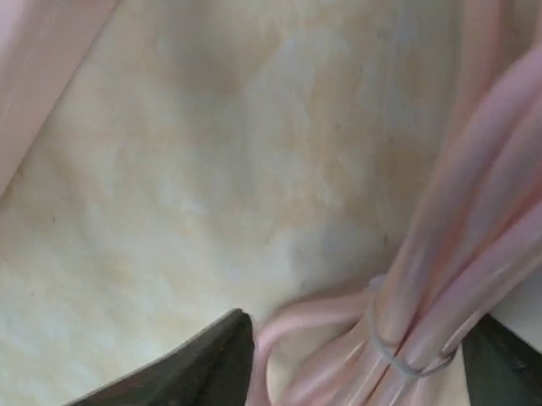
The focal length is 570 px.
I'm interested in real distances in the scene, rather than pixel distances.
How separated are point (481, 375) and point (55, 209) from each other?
154 millimetres

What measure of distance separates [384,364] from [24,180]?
0.142 m

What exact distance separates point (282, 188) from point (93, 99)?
63 millimetres

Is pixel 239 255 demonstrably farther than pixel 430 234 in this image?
Yes

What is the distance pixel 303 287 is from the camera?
16.8cm

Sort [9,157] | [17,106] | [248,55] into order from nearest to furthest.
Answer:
[248,55]
[17,106]
[9,157]

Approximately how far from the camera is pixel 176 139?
167mm

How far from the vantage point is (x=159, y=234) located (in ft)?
0.618

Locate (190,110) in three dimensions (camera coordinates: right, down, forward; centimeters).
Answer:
(-2.1, -2.5, 16.0)

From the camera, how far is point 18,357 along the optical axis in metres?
0.271

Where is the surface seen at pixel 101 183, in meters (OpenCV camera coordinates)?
(-0.052, -0.006, 0.191)

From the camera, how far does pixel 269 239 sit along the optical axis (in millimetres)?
166

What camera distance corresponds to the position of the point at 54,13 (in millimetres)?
145

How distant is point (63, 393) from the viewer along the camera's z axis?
267mm

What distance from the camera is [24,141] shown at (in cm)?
19.0

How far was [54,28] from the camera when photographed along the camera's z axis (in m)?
0.150

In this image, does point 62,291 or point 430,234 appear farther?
point 62,291

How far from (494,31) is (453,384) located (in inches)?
3.87

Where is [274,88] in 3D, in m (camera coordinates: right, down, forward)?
(0.002, -0.028, 0.144)

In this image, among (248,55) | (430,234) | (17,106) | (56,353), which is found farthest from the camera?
(56,353)

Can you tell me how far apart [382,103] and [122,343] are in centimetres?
14.8

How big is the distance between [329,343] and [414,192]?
0.058 meters

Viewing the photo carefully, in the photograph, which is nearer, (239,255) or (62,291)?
(239,255)
